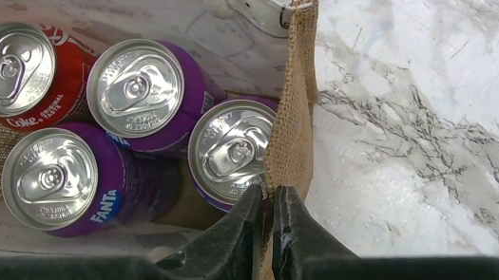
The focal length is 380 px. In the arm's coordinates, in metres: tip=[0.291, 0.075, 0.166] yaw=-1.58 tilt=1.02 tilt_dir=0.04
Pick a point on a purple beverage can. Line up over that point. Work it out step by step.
Purple beverage can: at (70, 182)
Going straight down, the gripper lands at: (269, 191)
Error right in the picture ≈ -0.110 m
Error up in the picture ≈ 0.006 m
Picture right, in the arm's axes = (cos(yaw), sin(yaw)) = (cos(-1.58), sin(-1.58)) = (-0.009, -1.000)
Picture up, in the arm's axes = (-sin(yaw), cos(yaw)) = (1.000, -0.009)
Move = error right · picture right + error up · picture up = -0.110 · (-0.009, -1.000) + 0.006 · (1.000, -0.009) = (0.007, 0.110) m
Goal = tip + move = (0.291, 0.075) + (0.007, 0.110) = (0.298, 0.185) m
Length of the move = √(0.007² + 0.110²) = 0.110 m
Lined up before the move (within 0.02 m)? 0.110 ≥ 0.02, so no
